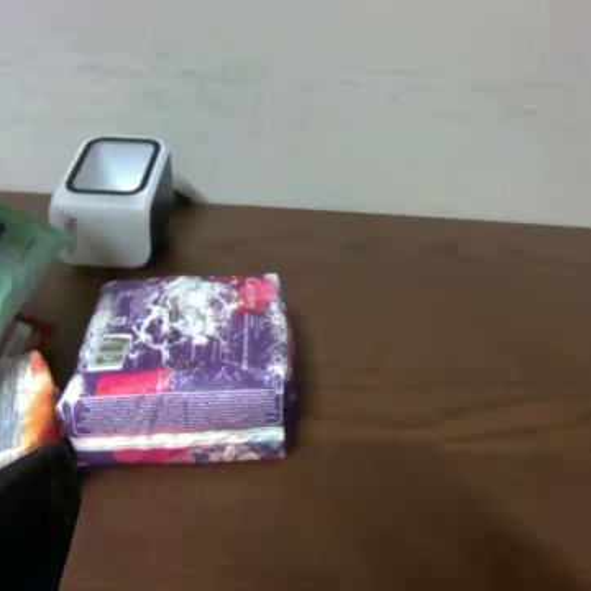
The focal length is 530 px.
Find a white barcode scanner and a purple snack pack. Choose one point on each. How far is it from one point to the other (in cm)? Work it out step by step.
White barcode scanner: at (112, 199), depth ~ 45.5 cm
Purple snack pack: at (178, 394), depth ~ 26.9 cm
Gap in the image plane ~ 17.2 cm
Depth gap = 45.5 - 26.9 = 18.6 cm
Distance = sqrt(gap in the image plane**2 + depth gap**2) = sqrt(17.2**2 + 18.6**2) = 25.3 cm
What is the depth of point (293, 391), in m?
0.290
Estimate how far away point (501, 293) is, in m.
0.473
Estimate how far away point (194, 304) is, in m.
0.324
